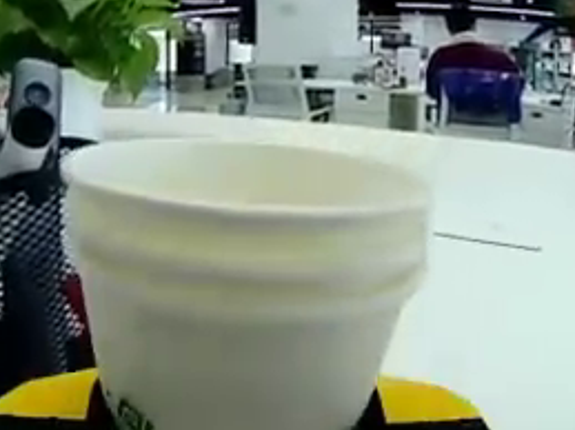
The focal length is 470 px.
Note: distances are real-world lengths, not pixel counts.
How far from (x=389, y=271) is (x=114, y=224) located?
0.132 feet

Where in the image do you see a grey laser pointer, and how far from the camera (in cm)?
[29, 116], 12.5 cm

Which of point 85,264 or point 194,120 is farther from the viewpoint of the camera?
point 194,120

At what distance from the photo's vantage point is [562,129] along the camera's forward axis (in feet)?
8.05

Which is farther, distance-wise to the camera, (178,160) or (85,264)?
(178,160)

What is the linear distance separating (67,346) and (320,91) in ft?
10.91

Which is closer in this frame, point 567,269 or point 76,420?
point 76,420

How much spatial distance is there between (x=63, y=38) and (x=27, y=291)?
51.9cm

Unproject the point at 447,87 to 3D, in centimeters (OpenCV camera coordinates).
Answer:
(82.7, -62.5, 223.2)

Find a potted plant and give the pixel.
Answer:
(61, 9)

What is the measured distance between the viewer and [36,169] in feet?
0.43

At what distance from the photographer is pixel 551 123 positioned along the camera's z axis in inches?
96.56

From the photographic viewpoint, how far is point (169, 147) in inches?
4.08

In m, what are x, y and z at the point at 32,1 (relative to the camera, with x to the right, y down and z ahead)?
(-0.345, -0.293, 0.525)

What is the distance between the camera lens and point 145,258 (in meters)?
0.06

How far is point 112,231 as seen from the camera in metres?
0.06

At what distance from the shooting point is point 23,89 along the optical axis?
0.18m

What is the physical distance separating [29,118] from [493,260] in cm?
31.4

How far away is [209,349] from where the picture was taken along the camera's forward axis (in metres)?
0.07
